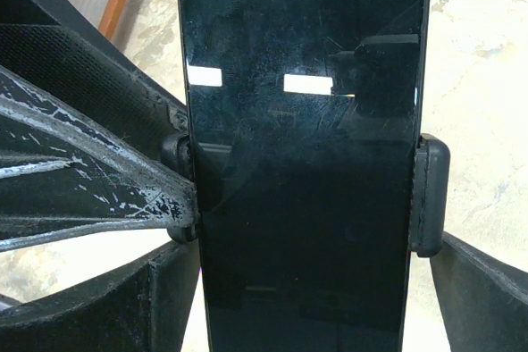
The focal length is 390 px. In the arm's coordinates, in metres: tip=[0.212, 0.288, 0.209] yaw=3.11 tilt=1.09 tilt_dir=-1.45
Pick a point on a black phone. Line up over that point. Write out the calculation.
Black phone: at (305, 46)
Where the gripper would land: (314, 239)
Error right in the picture: about 0.012 m, ignoring height (the point only appears left of the landing spot because of the viewpoint)
Error up in the picture: about 0.049 m
Picture right, in the arm's axes = (cos(yaw), sin(yaw)) = (cos(3.11), sin(3.11)) = (-1.000, 0.032)
Picture up, in the arm's axes = (-sin(yaw), cos(yaw)) = (-0.032, -1.000)
Move = error right * picture right + error up * picture up = 0.012 * (-1.000, 0.032) + 0.049 * (-0.032, -1.000) = (-0.014, -0.049) m
New position = tip + move = (0.212, 0.288) + (-0.014, -0.049) = (0.198, 0.239) m
Length of the move = sqrt((-0.014)^2 + (-0.049)^2) = 0.051 m
Lined up already (within 0.02 m)? 0.051 >= 0.02, so no
